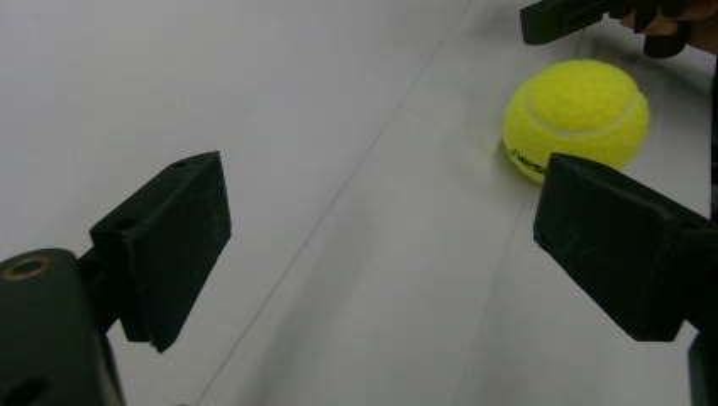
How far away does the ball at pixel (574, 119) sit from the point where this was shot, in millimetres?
~171 millimetres
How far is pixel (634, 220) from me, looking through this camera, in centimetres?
~7.1 centimetres
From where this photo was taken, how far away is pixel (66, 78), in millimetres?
~206 millimetres
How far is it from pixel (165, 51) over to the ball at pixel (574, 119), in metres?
~0.235 metres
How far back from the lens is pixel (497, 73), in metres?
~0.263 metres
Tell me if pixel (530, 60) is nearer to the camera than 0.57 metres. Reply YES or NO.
YES
